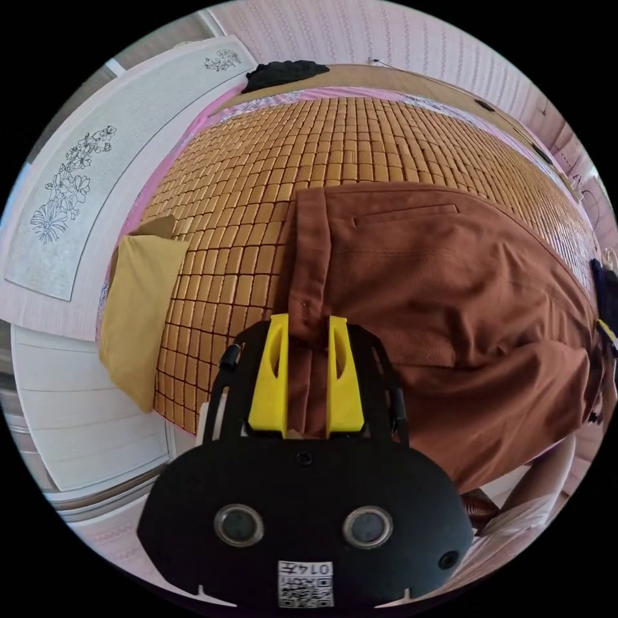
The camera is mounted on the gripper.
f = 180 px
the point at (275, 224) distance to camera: 24.0 cm
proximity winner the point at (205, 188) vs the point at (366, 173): The point at (366, 173)
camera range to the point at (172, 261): 24.3 cm
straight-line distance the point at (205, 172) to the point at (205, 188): 7.7 cm
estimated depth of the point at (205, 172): 30.9 cm
